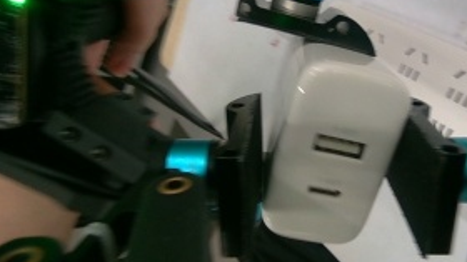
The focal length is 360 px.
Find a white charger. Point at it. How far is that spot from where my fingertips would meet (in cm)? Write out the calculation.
Where the fingertips would meet: pixel (315, 122), depth ≈ 11.2 cm
White charger: pixel (347, 109), depth ≈ 8.9 cm
Forward = object depth - fingertip depth = 8.9 - 11.2 = -2.3 cm
Right of the fingertips ≈ 0.6 cm
Down from the fingertips ≈ -0.5 cm
Straight-line distance = sqrt(forward^2 + right^2 + down^2) = sqrt((-2.3)^2 + 0.6^2 + (-0.5)^2) = 2.4 cm
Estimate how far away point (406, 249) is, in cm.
29.4
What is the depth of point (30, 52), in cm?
10.6
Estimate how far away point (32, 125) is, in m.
0.118
